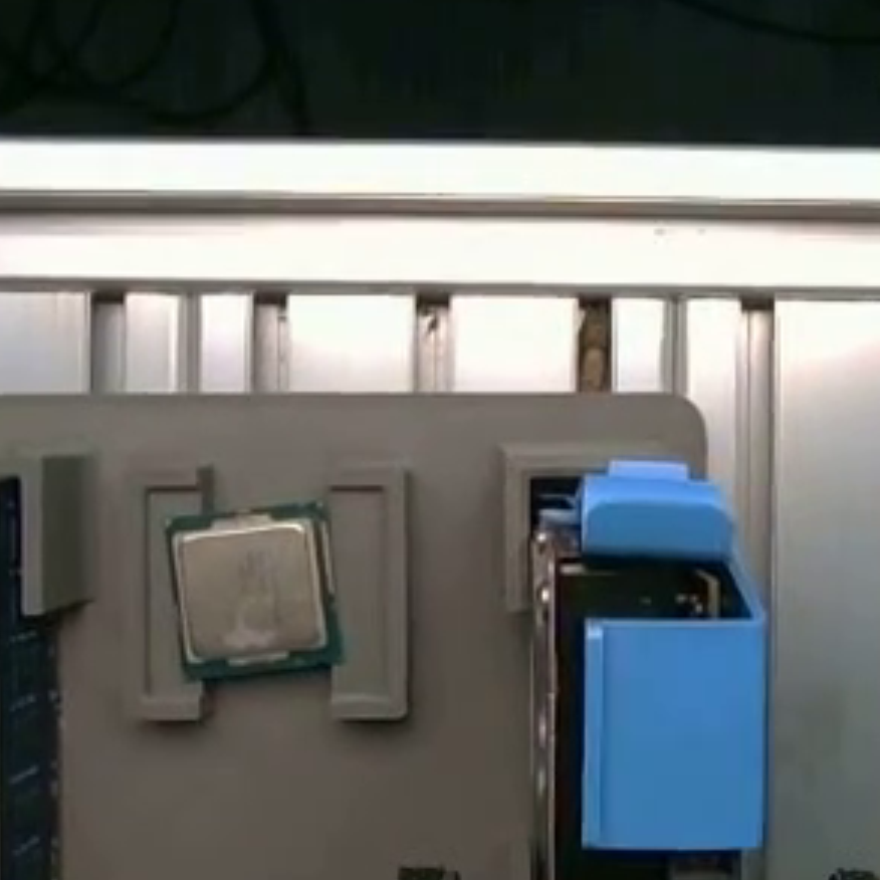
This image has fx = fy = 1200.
How wide is the processor chip from the gripper's point of view? No need to be exact. Don't use digits. -> Four centimetres.
